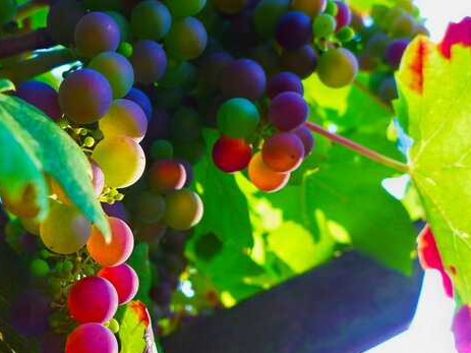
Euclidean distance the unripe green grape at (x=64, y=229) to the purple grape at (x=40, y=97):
4.2 cm
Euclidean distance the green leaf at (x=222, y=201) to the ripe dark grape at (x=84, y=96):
18.2 cm
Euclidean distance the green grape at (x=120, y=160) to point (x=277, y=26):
14.3 cm
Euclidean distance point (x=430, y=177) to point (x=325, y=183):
11.9 cm
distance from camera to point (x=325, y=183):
55.8 cm
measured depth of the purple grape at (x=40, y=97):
30.7 cm
